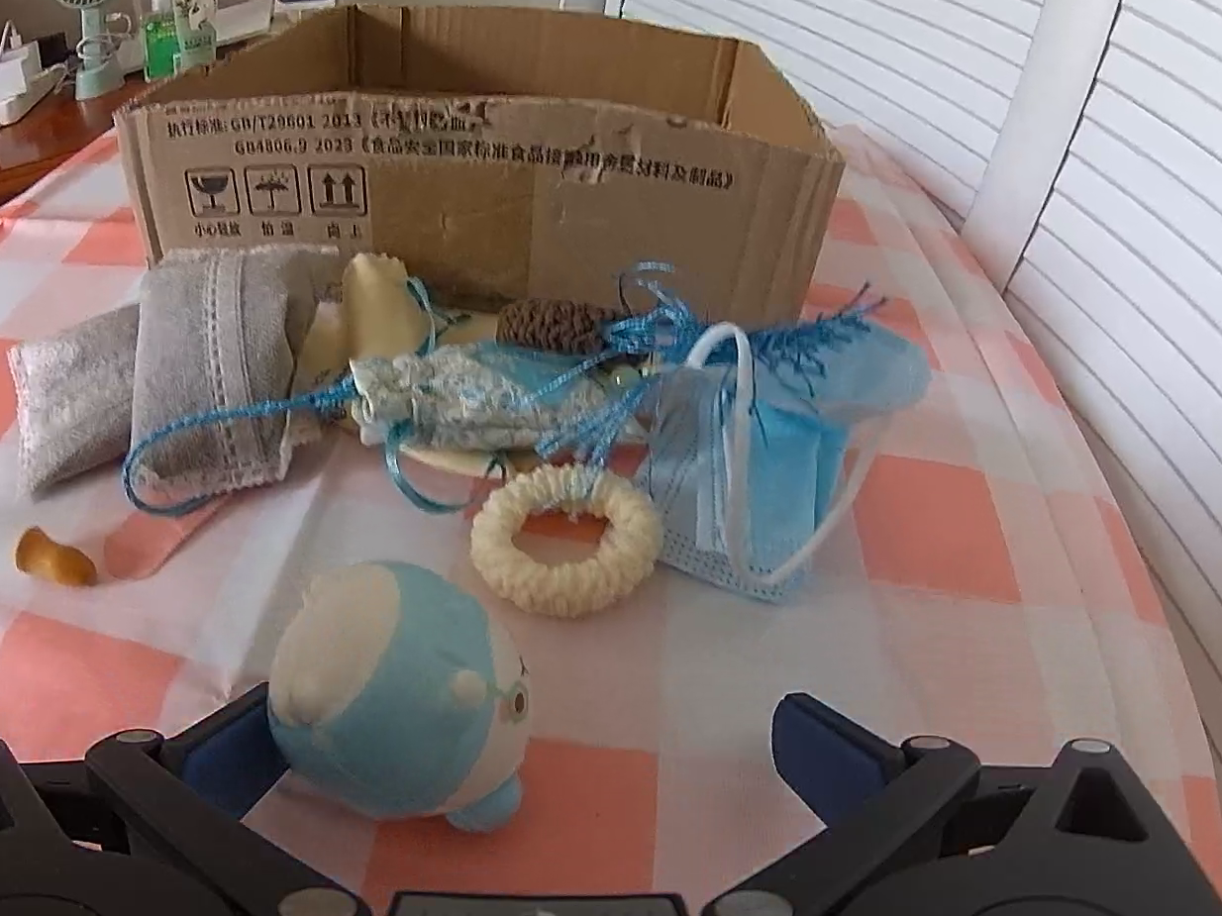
[request] What gripper opening do I need for the blue-and-cream plush toy?
A. 7 centimeters B. 4 centimeters C. 11 centimeters
[reply] B
[request] How far does the wooden nightstand lie from the point of view of this shot?
A. 52 centimeters B. 34 centimeters
[reply] A
[request] Of the blue-and-cream plush toy and the cardboard box located at (515,154), which is a longer way from the camera?
A. the cardboard box B. the blue-and-cream plush toy
[reply] A
